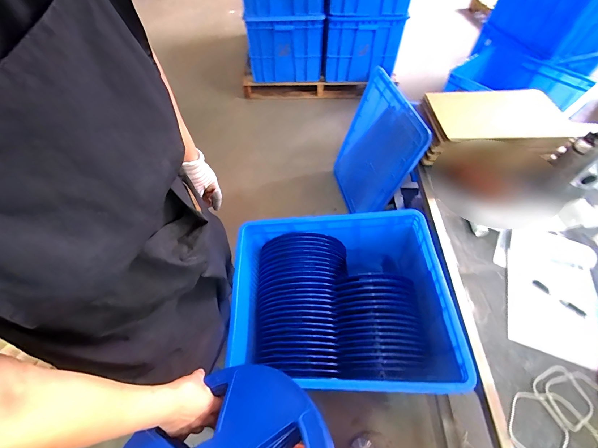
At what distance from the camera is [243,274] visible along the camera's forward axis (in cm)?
91.5

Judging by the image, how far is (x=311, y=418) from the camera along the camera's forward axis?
390 millimetres

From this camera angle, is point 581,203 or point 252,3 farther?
point 252,3

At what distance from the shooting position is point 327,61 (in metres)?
1.849

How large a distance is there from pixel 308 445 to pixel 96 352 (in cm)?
33.9

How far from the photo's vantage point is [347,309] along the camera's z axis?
0.826m

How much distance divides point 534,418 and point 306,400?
1.775 feet

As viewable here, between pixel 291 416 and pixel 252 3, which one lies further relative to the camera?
pixel 252 3

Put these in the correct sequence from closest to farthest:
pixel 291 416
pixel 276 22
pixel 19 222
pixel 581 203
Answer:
pixel 19 222 < pixel 291 416 < pixel 581 203 < pixel 276 22

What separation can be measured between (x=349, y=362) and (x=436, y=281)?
1.052ft

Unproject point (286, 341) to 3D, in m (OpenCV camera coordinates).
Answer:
(-0.037, 0.344, 0.815)

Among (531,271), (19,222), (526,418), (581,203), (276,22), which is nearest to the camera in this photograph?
(19,222)

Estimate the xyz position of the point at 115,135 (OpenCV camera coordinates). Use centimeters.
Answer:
(-14.5, -7.0, 22.0)

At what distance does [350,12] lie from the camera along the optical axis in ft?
5.146

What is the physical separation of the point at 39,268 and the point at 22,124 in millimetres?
94

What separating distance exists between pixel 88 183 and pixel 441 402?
1128 millimetres

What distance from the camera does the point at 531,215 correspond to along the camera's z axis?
949 millimetres

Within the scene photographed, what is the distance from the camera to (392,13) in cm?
162.8

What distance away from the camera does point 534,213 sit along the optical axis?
0.945 m

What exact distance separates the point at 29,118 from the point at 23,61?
0.097ft

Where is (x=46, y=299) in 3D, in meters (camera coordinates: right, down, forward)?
(-0.187, 0.056, 0.207)

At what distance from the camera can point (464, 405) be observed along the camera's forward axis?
95.1 centimetres

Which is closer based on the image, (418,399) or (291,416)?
(291,416)
